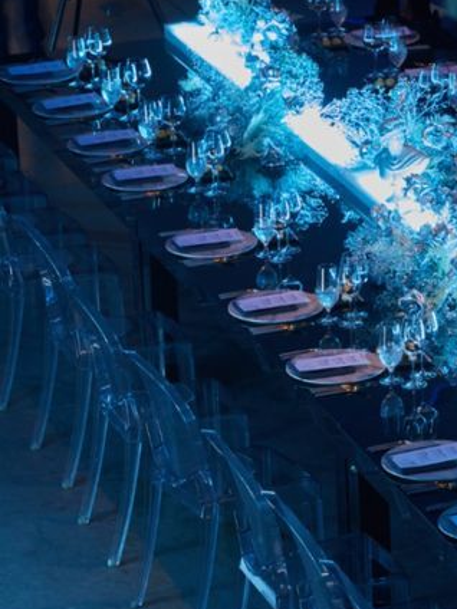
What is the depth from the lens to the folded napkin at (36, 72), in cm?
934.4
